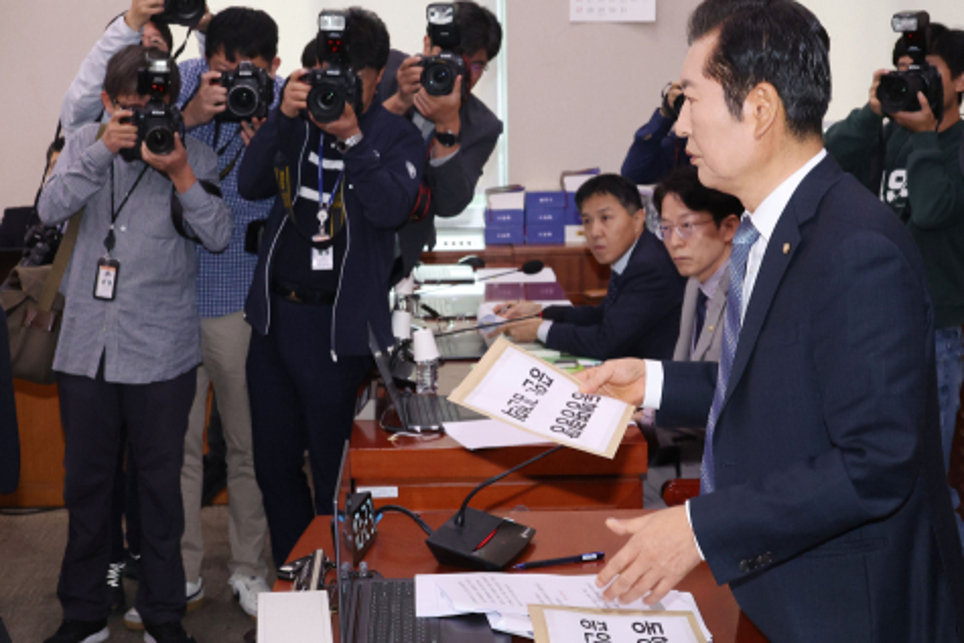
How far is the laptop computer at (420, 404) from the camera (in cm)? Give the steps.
Edges: (370, 336), (482, 419)
Physical span parallel to the image plane ≈ 31.0 cm
Span in the image = √((482 − 370)² + (419 − 336)²) = 139 px
Focal length ≈ 1100 px
Distance from the camera = focal length × physical span / span in the image = 1100 × 31.0 / 139 = 245.3 cm
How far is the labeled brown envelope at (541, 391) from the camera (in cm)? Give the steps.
Edges: (472, 369), (622, 437)
Physical span parallel to the image plane ≈ 26.0 cm
Span in the image = √((622 − 472)² + (437 − 369)²) = 165 px
Distance from the camera = focal length × physical span / span in the image = 1100 × 26.0 / 165 = 173.3 cm
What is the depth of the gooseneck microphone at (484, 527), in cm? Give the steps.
Edges: (443, 564), (562, 445)
Physical span parallel to the image plane ≈ 26.7 cm
Span in the image = √((562 − 443)² + (564 − 445)²) = 168 px
Distance from the camera = focal length × physical span / span in the image = 1100 × 26.7 / 168 = 174.8 cm
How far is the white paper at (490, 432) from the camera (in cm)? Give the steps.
Edges: (442, 426), (551, 443)
Physical span parallel to the image plane ≈ 23.1 cm
Span in the image = √((551 − 442)² + (443 − 426)²) = 110 px
Distance from the camera = focal length × physical span / span in the image = 1100 × 23.1 / 110 = 231.0 cm
